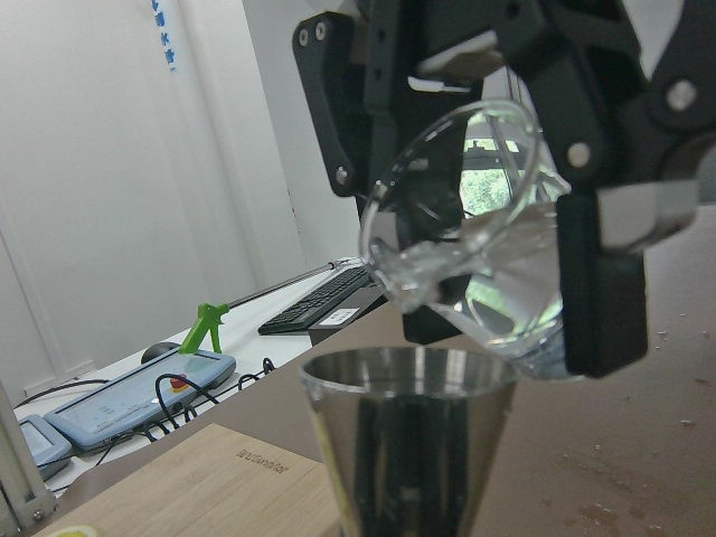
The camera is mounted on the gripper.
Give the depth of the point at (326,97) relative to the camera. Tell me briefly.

The range from the camera to the point at (326,97) is 17.0cm.

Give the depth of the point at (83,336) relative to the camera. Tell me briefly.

The range from the camera to the point at (83,336) is 239.6cm.

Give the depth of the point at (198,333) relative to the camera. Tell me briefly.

The range from the camera to the point at (198,333) is 108.7cm.

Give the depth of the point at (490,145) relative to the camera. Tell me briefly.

The range from the camera to the point at (490,145) is 13.3cm.

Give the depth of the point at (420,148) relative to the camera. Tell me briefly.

The range from the camera to the point at (420,148) is 14.6cm.

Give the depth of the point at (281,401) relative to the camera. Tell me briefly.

The range from the camera to the point at (281,401) is 63.6cm.

